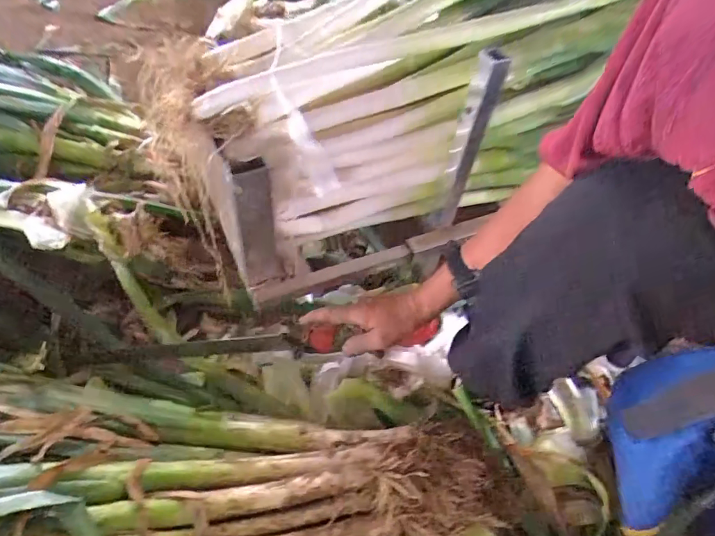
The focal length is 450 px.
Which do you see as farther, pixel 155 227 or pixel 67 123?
pixel 67 123

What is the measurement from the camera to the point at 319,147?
50.4cm

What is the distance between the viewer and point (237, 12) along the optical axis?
60.24 inches

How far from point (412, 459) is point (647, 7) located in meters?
0.422

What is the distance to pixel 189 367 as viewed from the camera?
0.662 metres

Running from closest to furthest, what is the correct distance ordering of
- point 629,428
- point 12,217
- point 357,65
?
point 629,428, point 357,65, point 12,217

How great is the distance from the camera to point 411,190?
609 millimetres

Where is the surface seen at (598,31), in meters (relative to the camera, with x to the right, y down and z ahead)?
(0.295, -0.290, 0.553)

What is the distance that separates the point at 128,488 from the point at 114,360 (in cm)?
24.2

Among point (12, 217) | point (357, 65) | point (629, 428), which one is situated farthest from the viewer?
point (12, 217)

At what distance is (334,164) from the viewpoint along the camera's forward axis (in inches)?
20.66

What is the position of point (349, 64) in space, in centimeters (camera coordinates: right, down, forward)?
(-0.8, -22.3, 49.5)

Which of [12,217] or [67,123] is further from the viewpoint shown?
[67,123]

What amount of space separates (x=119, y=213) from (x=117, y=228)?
84 mm

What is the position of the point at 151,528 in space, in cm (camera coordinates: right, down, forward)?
(-19.6, 24.8, 43.0)

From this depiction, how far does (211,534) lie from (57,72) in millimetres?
1183

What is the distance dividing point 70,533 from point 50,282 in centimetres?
44.6

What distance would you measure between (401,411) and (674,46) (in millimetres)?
468

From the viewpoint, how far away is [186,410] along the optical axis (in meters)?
0.582

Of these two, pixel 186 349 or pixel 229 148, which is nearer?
pixel 229 148

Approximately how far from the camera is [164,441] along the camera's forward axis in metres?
0.529

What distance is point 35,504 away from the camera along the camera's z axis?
41.3 cm

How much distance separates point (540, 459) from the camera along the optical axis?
1.706 feet
